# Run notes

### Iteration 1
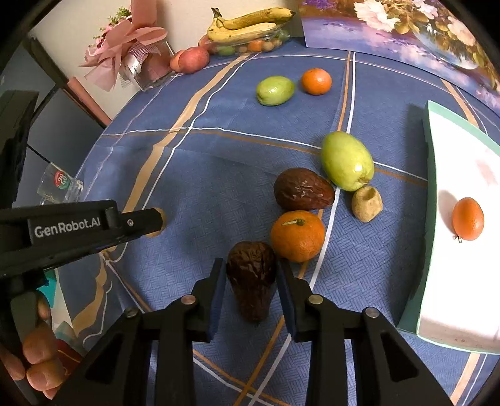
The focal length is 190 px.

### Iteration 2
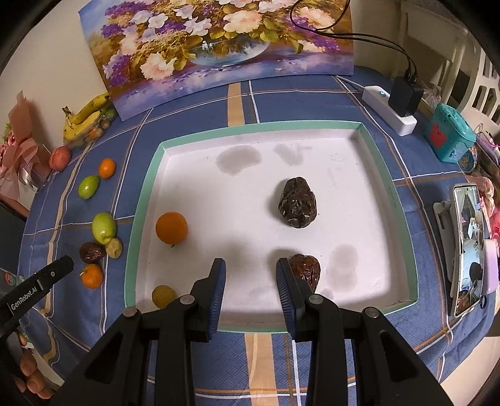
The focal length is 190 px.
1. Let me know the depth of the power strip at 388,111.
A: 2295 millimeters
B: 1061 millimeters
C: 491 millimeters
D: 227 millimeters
D
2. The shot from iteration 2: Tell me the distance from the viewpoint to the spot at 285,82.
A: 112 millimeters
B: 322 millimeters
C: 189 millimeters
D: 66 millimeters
B
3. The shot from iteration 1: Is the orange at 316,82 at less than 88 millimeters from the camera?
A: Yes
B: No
B
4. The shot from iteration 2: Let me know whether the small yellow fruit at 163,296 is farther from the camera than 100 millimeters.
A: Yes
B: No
A
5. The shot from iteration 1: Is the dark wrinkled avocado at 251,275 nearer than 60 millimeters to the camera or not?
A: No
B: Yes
A
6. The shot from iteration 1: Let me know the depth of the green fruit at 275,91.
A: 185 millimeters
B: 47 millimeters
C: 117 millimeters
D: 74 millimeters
A
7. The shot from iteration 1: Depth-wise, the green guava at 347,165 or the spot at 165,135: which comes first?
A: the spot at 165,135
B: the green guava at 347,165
B
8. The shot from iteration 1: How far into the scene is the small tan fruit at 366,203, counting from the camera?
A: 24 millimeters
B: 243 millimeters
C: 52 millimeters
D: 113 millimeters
D
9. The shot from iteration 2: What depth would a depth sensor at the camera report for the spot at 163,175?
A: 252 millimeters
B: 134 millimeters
A
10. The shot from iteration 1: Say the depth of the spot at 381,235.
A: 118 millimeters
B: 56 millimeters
A
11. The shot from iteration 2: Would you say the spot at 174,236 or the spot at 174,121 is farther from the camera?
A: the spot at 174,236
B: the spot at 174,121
B
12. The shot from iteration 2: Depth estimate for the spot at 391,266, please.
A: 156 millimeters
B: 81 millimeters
A
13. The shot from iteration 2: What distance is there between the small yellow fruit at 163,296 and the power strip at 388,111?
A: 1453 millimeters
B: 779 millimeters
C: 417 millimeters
C
